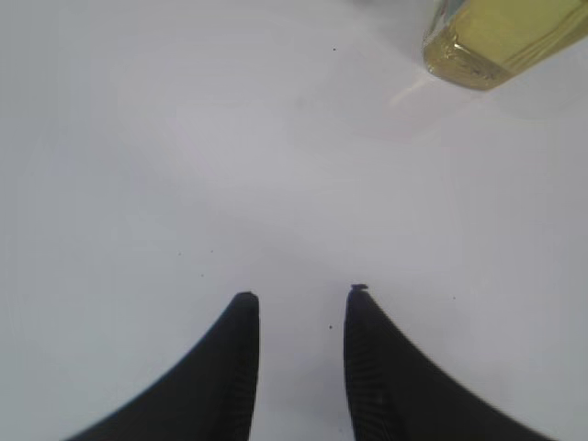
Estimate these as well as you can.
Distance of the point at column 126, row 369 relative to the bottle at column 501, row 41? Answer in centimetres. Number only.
30.7

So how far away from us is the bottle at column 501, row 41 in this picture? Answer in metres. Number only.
0.249

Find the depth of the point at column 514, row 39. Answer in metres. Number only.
0.243

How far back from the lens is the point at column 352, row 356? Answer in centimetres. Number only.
10.7

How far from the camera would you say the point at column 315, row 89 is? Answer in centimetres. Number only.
30.9

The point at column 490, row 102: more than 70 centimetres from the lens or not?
No

